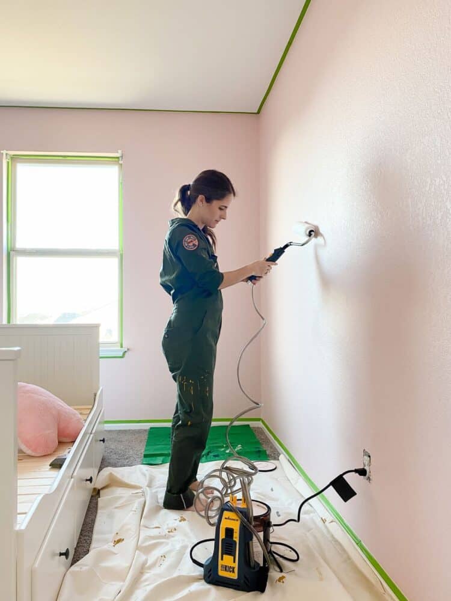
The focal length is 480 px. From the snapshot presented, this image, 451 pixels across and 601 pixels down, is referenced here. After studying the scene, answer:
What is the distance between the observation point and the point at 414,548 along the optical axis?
1250mm

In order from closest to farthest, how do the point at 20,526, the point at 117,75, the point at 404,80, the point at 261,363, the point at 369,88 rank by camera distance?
the point at 20,526 < the point at 404,80 < the point at 369,88 < the point at 117,75 < the point at 261,363

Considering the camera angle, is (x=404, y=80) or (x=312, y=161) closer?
(x=404, y=80)

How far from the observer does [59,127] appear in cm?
342

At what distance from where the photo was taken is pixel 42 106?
338 cm

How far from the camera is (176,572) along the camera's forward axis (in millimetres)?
1490

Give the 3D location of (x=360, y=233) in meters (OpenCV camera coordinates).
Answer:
(0.45, -0.22, 1.60)

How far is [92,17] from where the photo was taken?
2373 millimetres

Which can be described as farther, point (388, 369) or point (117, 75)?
point (117, 75)

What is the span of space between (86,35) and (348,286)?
1.96m

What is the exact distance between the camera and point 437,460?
114cm

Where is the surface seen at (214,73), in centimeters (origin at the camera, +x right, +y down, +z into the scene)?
(-7, -139, 295)

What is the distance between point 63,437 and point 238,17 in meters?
2.12

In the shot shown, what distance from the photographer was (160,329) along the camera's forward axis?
3467 millimetres

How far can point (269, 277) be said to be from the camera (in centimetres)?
312

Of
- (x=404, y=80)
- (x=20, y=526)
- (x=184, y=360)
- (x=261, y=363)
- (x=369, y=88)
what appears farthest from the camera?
(x=261, y=363)

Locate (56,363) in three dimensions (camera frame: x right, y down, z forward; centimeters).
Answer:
(-87, 33, 247)

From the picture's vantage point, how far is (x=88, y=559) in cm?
154

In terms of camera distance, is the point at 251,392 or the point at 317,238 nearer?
the point at 317,238

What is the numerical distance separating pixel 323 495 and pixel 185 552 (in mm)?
642

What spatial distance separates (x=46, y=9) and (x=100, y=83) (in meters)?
0.77

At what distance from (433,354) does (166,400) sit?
100 inches

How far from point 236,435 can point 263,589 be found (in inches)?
70.2
